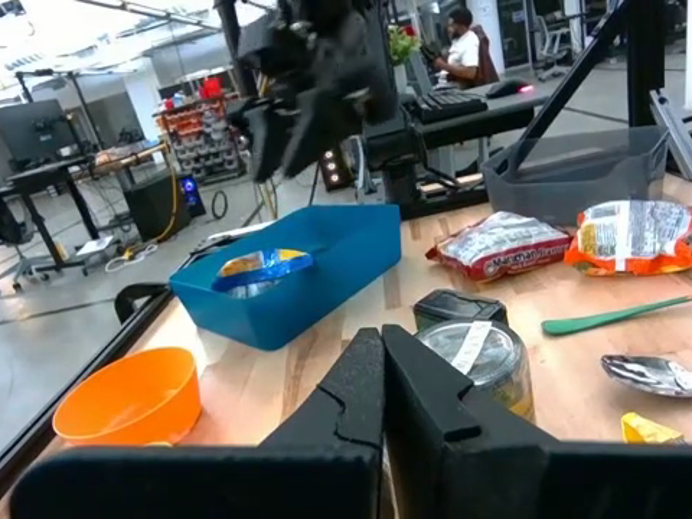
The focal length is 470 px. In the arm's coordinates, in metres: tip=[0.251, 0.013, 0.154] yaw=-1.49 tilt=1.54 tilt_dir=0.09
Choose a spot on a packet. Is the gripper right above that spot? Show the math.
Packet: at (636, 232)
Where the gripper would land: below the image
Gap right in the image: about 0.242 m
Gap up in the image: about 0.317 m
Image right, in the arm's axes = (cos(yaw), sin(yaw)) = (cos(-1.49), sin(-1.49)) = (0.081, -0.997)
Image up, in the arm's axes = (-sin(yaw), cos(yaw)) = (0.997, 0.081)
Move = gap right * image right + gap up * image up = 0.242 * (0.081, -0.997) + 0.317 * (0.997, 0.081) = (0.336, -0.216) m
New position = tip + move = (0.251, 0.013) + (0.336, -0.216) = (0.587, -0.203) m
Length of the move = sqrt(0.336^2 + (-0.216)^2) = 0.399 m
Lined up (within 0.02 m)? 0.399 >= 0.02, so no
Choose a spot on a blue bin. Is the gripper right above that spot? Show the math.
Blue bin: at (306, 300)
Where the gripper would land: below the image
Gap right in the image: about -0.080 m
Gap up in the image: about 0.350 m
Image right, in the arm's axes = (cos(yaw), sin(yaw)) = (cos(-1.49), sin(-1.49)) = (0.081, -0.997)
Image up, in the arm's axes = (-sin(yaw), cos(yaw)) = (0.997, 0.081)
Move = gap right * image right + gap up * image up = -0.080 * (0.081, -0.997) + 0.350 * (0.997, 0.081) = (0.342, 0.108) m
New position = tip + move = (0.251, 0.013) + (0.342, 0.108) = (0.593, 0.121) m
Length of the move = sqrt(0.342^2 + 0.108^2) = 0.359 m
Lined up (within 0.02 m)? 0.359 >= 0.02, so no
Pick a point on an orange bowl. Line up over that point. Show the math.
Orange bowl: at (143, 394)
Where the gripper would land: below the image
Gap right in the image: about -0.241 m
Gap up in the image: about 0.267 m
Image right, in the arm's axes = (cos(yaw), sin(yaw)) = (cos(-1.49), sin(-1.49)) = (0.081, -0.997)
Image up, in the arm's axes = (-sin(yaw), cos(yaw)) = (0.997, 0.081)
Move = gap right * image right + gap up * image up = -0.241 * (0.081, -0.997) + 0.267 * (0.997, 0.081) = (0.247, 0.262) m
New position = tip + move = (0.251, 0.013) + (0.247, 0.262) = (0.498, 0.275) m
Length of the move = sqrt(0.247^2 + 0.262^2) = 0.360 m
Lined up to begin with (within 0.02 m)? 0.360 >= 0.02, so no
